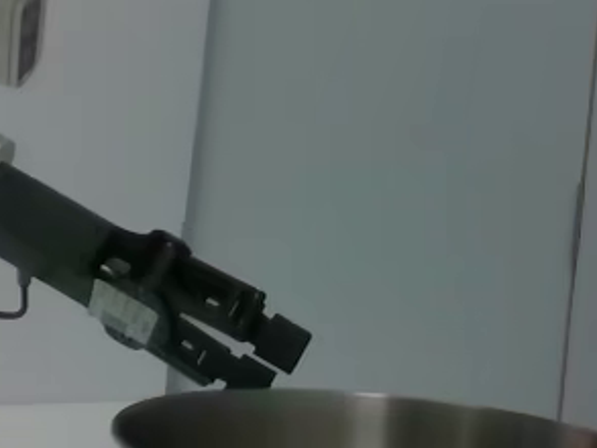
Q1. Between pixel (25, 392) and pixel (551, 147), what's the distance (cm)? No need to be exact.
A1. 45

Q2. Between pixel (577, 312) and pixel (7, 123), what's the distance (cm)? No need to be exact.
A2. 44

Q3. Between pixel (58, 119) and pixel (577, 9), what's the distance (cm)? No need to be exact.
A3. 41

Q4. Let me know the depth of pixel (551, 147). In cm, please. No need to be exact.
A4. 74

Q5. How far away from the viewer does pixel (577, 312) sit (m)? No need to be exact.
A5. 0.72

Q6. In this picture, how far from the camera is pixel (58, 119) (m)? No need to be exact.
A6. 0.94

